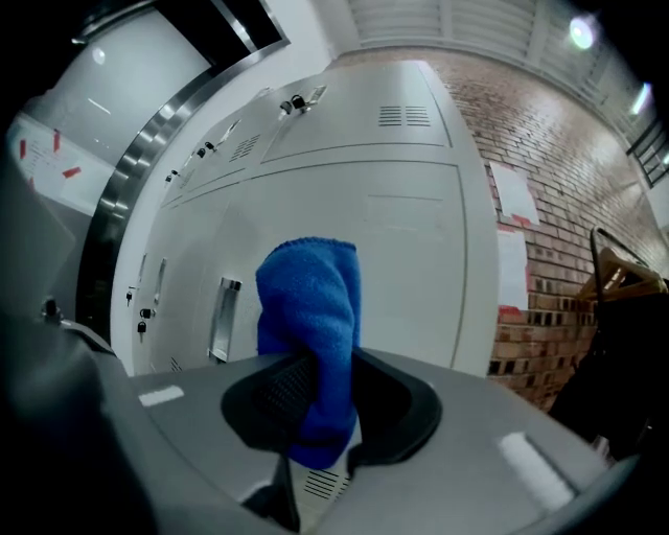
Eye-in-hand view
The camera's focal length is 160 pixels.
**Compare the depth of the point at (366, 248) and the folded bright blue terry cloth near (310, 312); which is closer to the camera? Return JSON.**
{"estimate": "folded bright blue terry cloth near (310, 312)"}

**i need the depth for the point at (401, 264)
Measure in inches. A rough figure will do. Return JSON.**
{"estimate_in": 4}

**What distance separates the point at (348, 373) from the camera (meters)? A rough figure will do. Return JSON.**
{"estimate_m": 0.09}

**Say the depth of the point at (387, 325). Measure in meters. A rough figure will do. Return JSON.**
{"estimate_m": 0.11}

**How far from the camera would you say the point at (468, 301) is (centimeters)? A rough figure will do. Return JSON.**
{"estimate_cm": 9}

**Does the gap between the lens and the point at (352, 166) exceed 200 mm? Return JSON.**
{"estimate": false}

